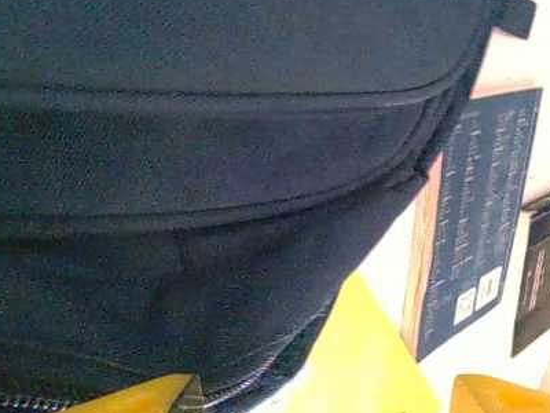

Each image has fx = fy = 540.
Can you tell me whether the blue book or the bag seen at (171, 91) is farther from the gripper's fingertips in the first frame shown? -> The blue book.
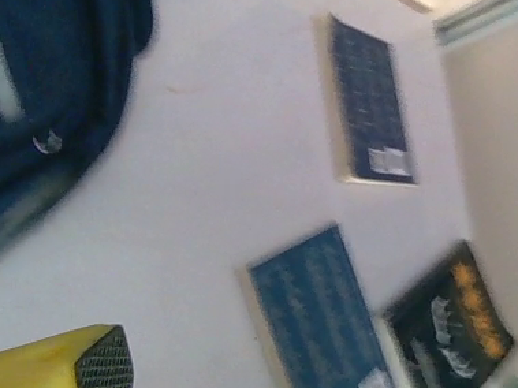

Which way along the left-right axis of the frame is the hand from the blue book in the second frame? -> Right.
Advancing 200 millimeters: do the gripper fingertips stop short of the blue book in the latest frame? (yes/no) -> Yes.
